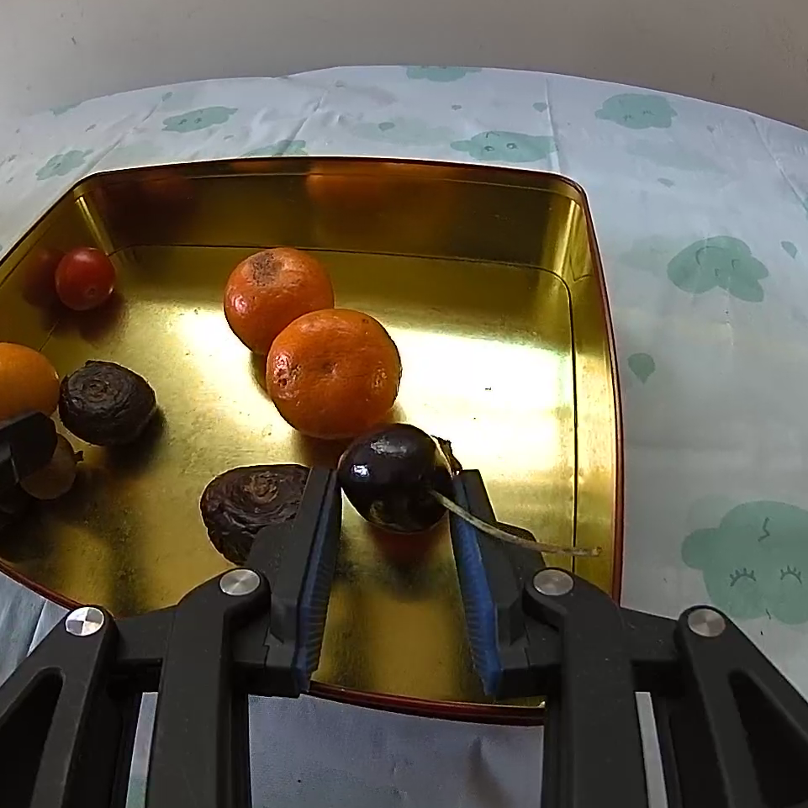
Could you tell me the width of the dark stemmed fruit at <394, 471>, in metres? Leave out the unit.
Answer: 0.024
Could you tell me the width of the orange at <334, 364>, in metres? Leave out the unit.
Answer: 0.041
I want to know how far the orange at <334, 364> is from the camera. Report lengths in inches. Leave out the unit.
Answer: 5.9
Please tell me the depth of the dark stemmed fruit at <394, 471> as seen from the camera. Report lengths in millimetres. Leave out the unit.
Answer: 110
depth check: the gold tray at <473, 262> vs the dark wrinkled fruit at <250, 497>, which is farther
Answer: gold tray
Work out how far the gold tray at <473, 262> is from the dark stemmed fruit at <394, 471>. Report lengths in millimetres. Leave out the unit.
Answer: 135
